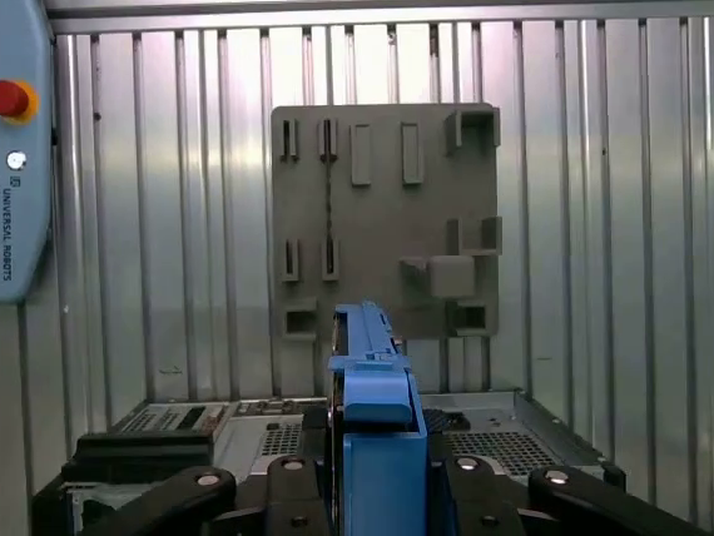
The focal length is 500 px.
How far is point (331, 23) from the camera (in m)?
0.466
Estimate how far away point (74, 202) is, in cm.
46.6
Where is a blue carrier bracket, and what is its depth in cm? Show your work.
Pixel: (385, 438)
Opposite edges: (343, 423), (423, 416)
Apparent size = sqrt((423 - 343)^2 + (423 - 416)^2) = 80 px
Real size: about 2.2 cm
Depth = focal length * real size / apparent size = 500 * 2.2 / 80 = 13.8 cm
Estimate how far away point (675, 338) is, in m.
0.475
